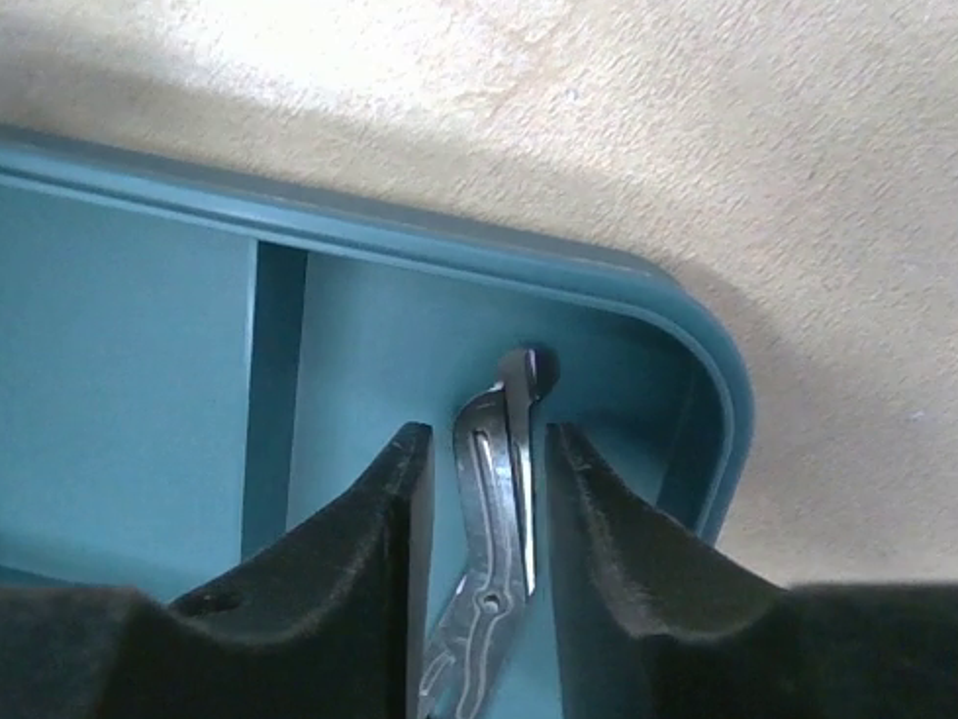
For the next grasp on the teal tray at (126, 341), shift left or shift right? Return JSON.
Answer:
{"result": "left"}
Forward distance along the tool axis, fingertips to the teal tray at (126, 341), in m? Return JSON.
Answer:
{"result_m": 0.02}
